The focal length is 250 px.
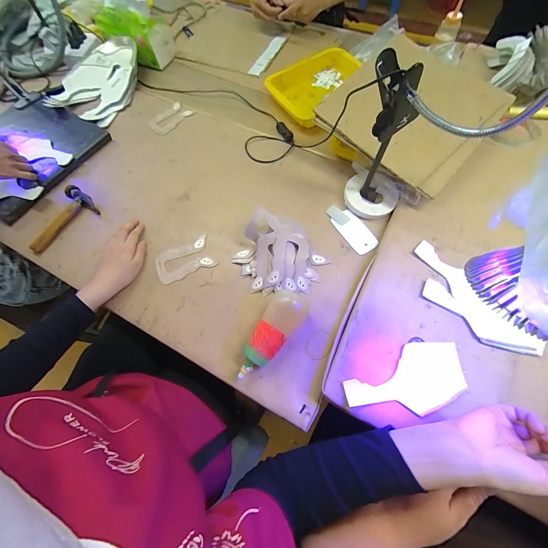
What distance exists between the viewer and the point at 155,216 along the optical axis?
536mm

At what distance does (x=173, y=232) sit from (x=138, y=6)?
0.646 meters

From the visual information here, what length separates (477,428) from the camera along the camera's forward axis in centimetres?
25.4

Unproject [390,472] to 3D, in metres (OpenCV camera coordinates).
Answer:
(0.125, 0.213, 0.268)

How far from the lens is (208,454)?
0.406m

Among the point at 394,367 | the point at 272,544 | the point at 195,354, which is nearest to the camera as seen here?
the point at 272,544

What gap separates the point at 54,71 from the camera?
0.720 metres

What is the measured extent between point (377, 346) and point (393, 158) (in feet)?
1.127

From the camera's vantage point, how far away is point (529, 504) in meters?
0.322

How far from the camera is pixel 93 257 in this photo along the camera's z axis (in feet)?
1.670

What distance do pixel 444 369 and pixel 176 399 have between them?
17.29 inches

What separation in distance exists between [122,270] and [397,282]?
497 mm

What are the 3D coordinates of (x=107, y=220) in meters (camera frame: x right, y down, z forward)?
(-0.362, -0.117, 0.543)

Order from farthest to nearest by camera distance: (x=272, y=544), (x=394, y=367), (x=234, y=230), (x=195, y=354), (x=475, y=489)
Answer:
(x=234, y=230) > (x=195, y=354) > (x=394, y=367) > (x=475, y=489) > (x=272, y=544)

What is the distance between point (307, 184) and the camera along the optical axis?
1.845 ft

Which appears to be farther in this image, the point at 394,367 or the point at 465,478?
the point at 394,367

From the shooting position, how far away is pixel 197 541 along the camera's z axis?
0.192 m

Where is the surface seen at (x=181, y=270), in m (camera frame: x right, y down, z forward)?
(-0.182, -0.007, 0.491)

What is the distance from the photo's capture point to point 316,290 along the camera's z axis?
0.471 meters

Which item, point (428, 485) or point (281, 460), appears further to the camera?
point (281, 460)

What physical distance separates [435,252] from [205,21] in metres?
0.978

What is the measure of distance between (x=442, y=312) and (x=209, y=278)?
16.31 inches

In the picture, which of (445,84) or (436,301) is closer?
(436,301)
